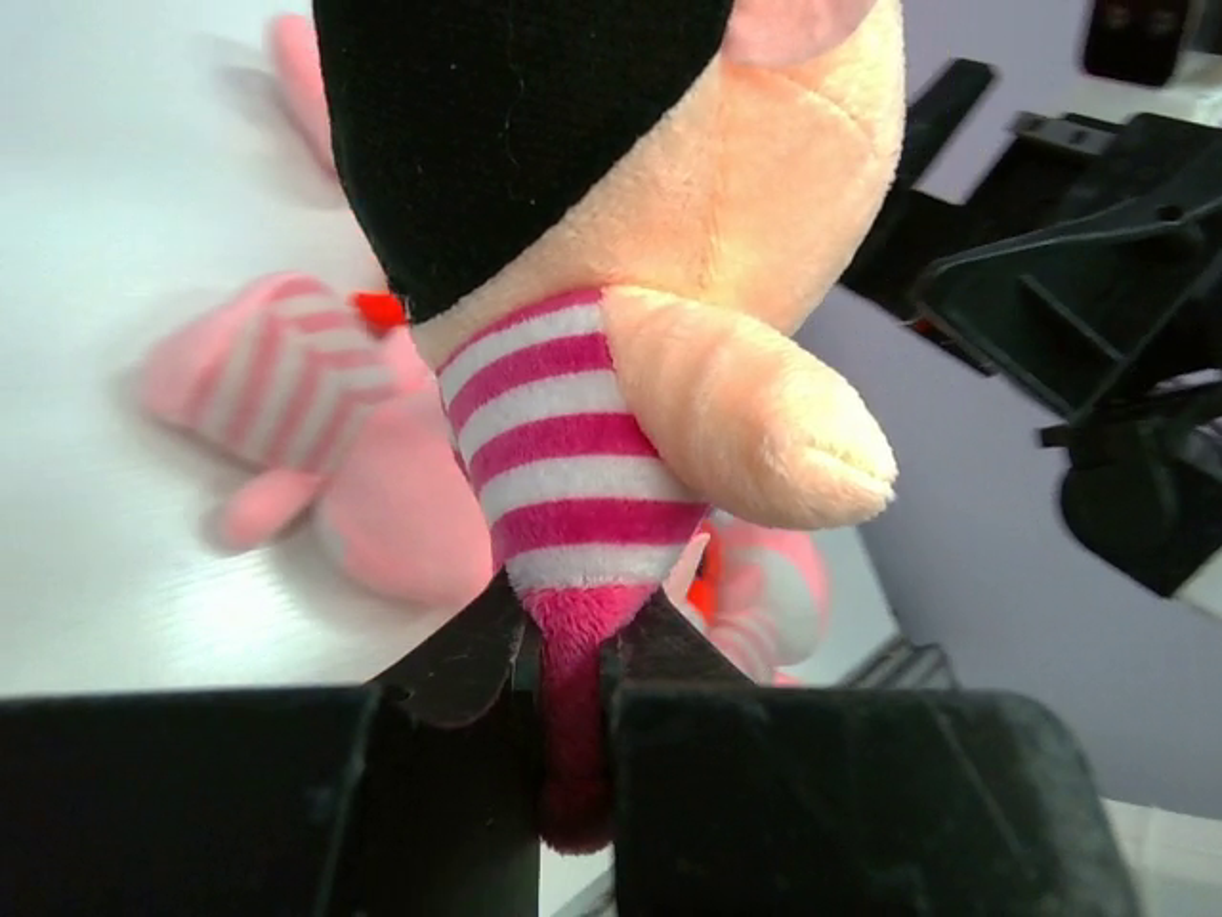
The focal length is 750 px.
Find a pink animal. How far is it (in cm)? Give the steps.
Pixel: (277, 377)
Opposite edges: (235, 298), (409, 599)
Apparent size = √((409 − 235)² + (599 − 298)²) = 348 px
True size ≈ 15.0 cm
Distance = focal length × true size ÷ apparent size = 750 × 15.0 ÷ 348 = 32.3 cm
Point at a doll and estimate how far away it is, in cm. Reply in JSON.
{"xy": [608, 195], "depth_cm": 9.9}
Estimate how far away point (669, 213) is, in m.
0.100
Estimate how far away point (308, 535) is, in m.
0.364
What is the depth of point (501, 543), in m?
0.106
